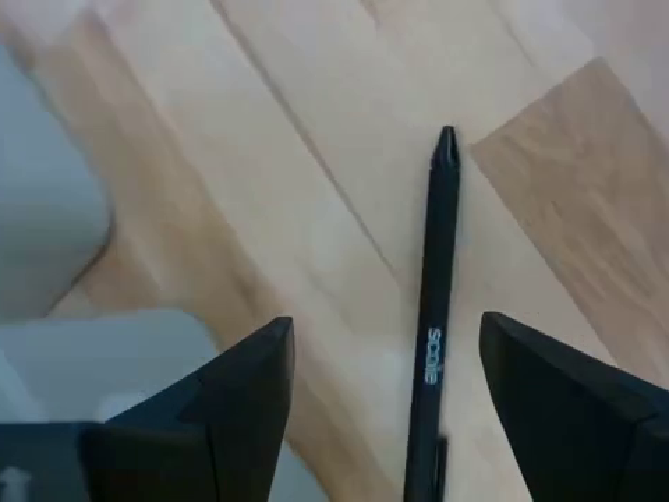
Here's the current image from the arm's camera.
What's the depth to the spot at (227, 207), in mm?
It's 177 mm away.
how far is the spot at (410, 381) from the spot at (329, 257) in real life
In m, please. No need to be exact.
Straight line: 0.05 m.
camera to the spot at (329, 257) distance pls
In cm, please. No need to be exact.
The camera is 17 cm from the spot at (329, 257).
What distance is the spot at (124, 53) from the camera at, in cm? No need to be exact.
Roughly 19 cm from the viewpoint.
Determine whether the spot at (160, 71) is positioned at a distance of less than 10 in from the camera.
yes
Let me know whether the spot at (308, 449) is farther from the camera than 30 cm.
no
